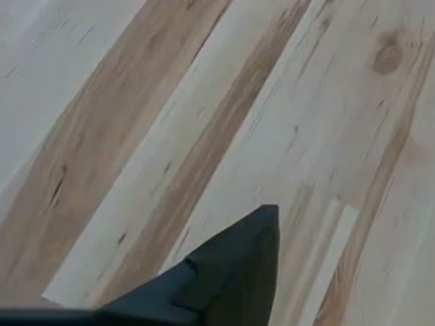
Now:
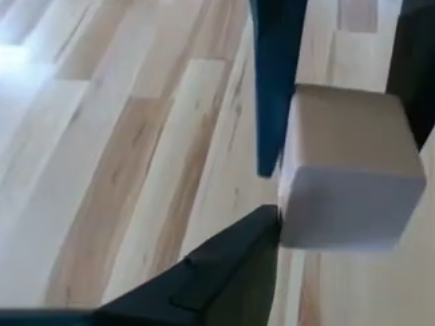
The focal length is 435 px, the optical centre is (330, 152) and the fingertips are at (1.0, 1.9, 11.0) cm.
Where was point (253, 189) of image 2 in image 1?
[317, 131]
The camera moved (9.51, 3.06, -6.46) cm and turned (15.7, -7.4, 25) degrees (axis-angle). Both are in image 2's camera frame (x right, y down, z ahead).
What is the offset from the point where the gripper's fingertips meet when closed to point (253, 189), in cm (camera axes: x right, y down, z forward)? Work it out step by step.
Same point in image 1: (317, 131)
Lens distortion: small
Without the rotation = (317, 131) rotated by (-15.7, 7.4, -25) degrees = (391, 244)
Shift in x = 391 − 253 = 138 px
Pixels from centre = 391 − 330 = 61 px
Depth = (focal length × move right − pixels from centre × move ahead) / shift = (435 × 9.51 − 61 × (-6.46)) / 138 = (4136.85 − (-394.06)) / 138 = 4530.91 / 138 = 32.8 cm
Right of the camera = (x − centre x) × depth / focal length = (253 − 330) × 32.8 / 435 = -5.8 cm
Down from the camera = (y − centre y) × depth / focal length = (189 − 152) × 32.8 / 435 = 2.8 cm
From the fingertips = (right, down, depth) − fingertips = (-5.8, 2.8, 32.8) − (1.0, 1.9, 11.0) = (-6.8, 0.9, 21.8) cm
If I closed now, would that point be between the fingertips? no
